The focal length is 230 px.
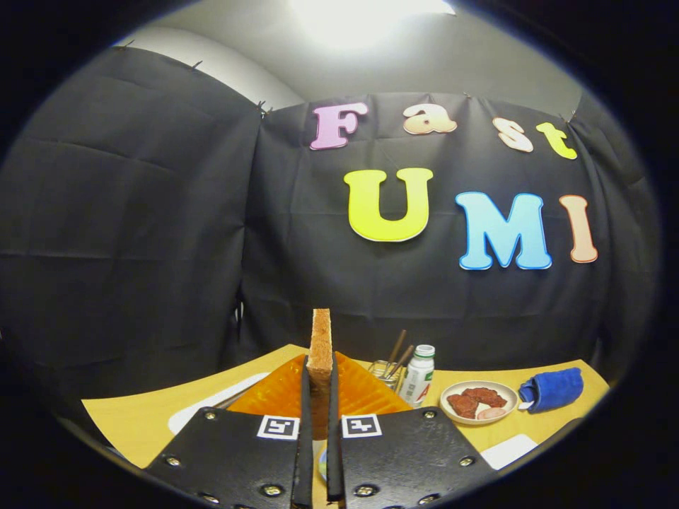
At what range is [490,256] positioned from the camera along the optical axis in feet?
1.973

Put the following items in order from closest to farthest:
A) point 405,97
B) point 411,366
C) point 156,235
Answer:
point 411,366 → point 156,235 → point 405,97

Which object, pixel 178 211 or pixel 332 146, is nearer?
pixel 178 211

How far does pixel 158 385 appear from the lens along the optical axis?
47.7 cm

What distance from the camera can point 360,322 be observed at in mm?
705

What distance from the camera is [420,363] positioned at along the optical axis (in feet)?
1.148

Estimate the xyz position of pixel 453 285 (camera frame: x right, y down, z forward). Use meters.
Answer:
(0.353, 0.106, 0.632)

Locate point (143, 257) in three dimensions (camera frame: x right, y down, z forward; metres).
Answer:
(-0.607, 0.008, 0.514)

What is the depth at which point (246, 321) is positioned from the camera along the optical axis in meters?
0.858

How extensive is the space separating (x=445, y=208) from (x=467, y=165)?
22.4cm

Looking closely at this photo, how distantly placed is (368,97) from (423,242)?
0.825 m

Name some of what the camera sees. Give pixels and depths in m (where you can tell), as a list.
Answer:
- plate (478,402)
- bottle (418,373): 0.341 m
- table (146,417)
- orange tray (359,392)
- blue cloth (552,389)

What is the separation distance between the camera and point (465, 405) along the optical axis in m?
0.334

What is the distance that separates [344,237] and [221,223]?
1.529 ft

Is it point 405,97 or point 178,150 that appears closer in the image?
point 178,150

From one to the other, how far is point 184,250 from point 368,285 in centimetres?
63.5

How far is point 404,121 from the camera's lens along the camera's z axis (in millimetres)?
750

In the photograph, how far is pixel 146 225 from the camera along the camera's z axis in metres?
0.516
